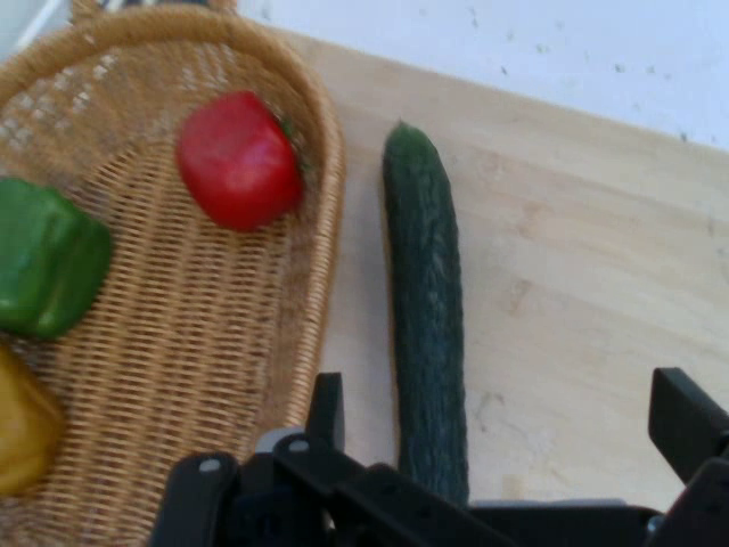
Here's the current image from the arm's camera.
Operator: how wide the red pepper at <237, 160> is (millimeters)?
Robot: Approximately 61 mm.
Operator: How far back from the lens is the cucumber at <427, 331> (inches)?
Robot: About 13.6 in from the camera.
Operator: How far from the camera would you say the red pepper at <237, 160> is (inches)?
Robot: The red pepper at <237, 160> sits about 14.6 in away.
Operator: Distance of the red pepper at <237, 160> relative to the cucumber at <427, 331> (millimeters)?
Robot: 136 mm or so.
